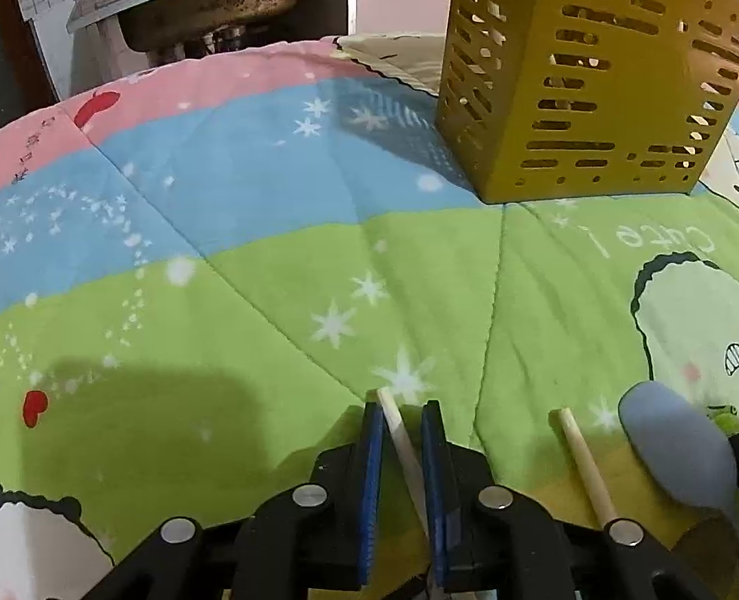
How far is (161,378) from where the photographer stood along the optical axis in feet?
0.430

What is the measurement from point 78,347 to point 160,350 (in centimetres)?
3.9

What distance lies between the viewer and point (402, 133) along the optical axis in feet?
0.679

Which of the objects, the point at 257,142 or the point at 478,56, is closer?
the point at 478,56

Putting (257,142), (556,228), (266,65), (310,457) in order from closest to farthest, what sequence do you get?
(310,457) → (556,228) → (257,142) → (266,65)

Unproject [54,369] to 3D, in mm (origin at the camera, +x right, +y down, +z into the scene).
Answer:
(-122, 26, 130)

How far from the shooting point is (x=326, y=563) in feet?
0.207

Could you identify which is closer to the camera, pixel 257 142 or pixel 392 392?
pixel 392 392

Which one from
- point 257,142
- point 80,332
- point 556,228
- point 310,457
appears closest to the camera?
point 310,457

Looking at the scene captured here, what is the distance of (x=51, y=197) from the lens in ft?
0.605

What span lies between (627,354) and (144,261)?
191mm

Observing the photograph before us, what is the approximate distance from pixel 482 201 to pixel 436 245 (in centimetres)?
3.9

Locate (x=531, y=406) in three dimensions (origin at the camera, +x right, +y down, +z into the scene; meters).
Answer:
(0.051, 0.034, 0.126)

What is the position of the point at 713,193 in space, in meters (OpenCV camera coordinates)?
(0.215, -0.071, 0.198)

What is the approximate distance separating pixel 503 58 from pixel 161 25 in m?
0.908

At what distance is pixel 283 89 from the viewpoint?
8.91 inches

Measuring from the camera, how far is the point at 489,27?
0.461 ft

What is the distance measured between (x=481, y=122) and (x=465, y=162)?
24 millimetres

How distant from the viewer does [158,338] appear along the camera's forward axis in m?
0.139

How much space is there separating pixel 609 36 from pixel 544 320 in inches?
4.49

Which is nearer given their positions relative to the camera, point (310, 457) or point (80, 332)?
point (310, 457)

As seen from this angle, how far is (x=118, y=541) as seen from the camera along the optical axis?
0.325 feet

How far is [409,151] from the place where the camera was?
19.9cm
